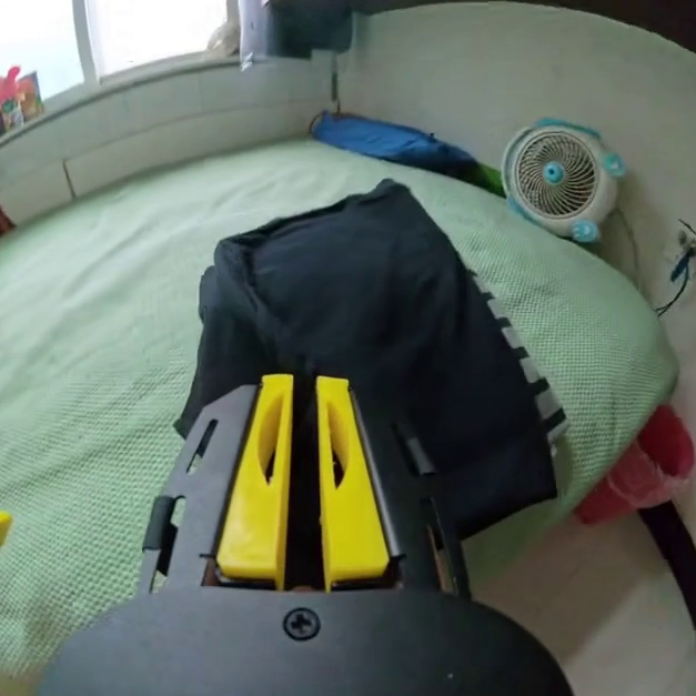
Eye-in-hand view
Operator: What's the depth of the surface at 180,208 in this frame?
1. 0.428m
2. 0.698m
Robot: 2. 0.698m
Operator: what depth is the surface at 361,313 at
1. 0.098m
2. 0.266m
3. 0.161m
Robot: 2. 0.266m
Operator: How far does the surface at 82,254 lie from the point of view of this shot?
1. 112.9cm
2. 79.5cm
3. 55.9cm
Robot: 3. 55.9cm
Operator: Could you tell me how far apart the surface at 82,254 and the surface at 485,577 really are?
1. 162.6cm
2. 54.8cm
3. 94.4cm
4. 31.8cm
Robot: 3. 94.4cm
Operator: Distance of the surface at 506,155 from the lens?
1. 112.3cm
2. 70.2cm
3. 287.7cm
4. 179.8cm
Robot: 2. 70.2cm
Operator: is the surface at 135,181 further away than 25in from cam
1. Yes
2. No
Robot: 1. Yes
